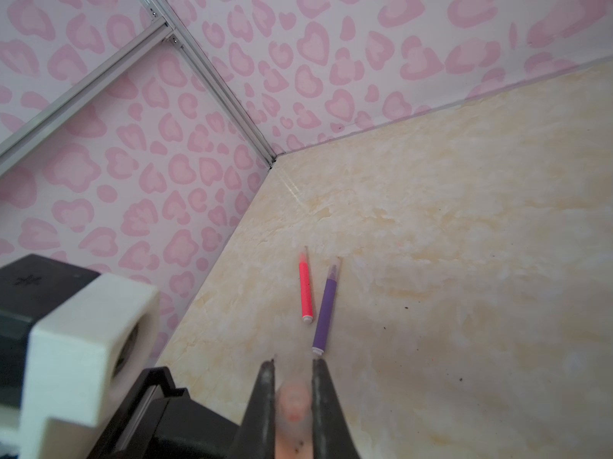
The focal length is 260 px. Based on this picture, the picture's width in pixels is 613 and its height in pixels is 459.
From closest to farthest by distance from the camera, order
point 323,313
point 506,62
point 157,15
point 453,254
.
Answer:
point 453,254 → point 323,313 → point 506,62 → point 157,15

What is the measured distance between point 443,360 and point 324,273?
0.188m

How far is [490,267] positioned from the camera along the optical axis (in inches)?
11.44

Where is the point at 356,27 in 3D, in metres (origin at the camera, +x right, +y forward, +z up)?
(0.089, 0.477, 0.345)

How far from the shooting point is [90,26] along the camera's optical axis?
491 millimetres

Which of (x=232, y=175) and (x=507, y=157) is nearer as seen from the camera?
(x=507, y=157)

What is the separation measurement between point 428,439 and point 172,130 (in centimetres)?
70.5

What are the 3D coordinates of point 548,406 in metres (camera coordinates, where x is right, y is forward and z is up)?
(0.186, 0.211, -0.128)

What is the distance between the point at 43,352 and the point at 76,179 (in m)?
0.581

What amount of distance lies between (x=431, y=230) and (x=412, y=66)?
317 mm

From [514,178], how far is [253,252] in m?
0.440

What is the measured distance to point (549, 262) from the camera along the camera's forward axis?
266 mm

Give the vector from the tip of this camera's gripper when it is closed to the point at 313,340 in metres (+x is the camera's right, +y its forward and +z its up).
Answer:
(0.015, 0.238, -0.083)

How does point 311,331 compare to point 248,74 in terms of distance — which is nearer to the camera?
point 311,331

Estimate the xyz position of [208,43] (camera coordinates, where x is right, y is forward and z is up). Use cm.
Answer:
(-24.1, 61.3, 42.5)

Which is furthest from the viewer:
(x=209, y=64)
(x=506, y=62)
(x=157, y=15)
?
(x=209, y=64)

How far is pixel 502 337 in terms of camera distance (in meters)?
0.250

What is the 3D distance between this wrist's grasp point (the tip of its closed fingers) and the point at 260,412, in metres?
0.027

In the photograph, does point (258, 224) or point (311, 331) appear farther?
point (258, 224)

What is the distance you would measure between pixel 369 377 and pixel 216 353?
0.268 meters

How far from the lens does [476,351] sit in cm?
25.4

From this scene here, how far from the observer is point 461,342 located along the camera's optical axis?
264mm

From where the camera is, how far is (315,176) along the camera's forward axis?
59.2 cm

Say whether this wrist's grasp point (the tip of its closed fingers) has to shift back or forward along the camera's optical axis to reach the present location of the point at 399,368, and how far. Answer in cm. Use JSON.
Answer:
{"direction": "forward", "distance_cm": 18.4}

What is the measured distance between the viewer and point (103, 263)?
0.512 m

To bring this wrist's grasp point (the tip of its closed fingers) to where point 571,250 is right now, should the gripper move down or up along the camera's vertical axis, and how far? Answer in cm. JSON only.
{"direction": "up", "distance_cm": 3.2}

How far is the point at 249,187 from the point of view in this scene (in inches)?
31.12
